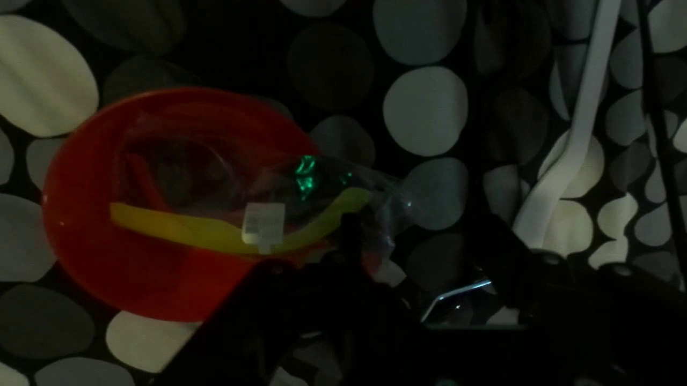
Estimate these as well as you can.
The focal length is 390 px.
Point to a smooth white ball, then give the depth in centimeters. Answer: No smooth white ball in this image.
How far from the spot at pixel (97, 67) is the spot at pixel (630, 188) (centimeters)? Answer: 28.8
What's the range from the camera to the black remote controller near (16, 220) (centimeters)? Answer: Black remote controller not visible.
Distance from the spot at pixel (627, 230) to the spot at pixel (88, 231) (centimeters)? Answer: 29.2
